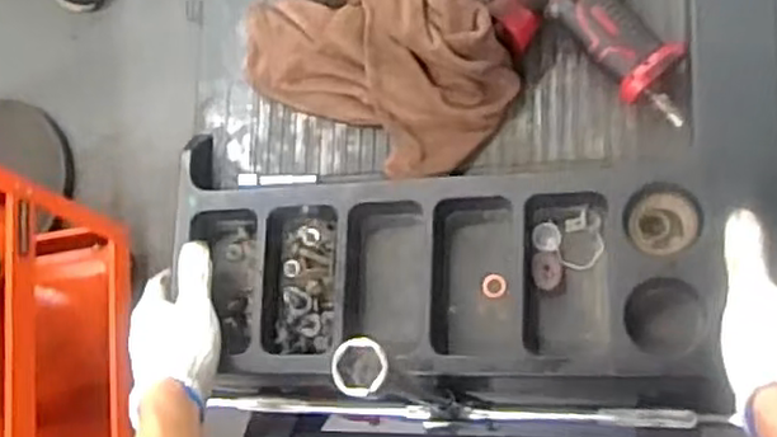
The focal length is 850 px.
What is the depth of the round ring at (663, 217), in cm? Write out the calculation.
Edges: (625, 221), (701, 221)
Physical span ≈ 5.6 cm
Span in the image = 701 − 625 = 76 px
Distance from the camera = focal length × physical span / span in the image = 850 × 5.6 / 76 = 62.6 cm
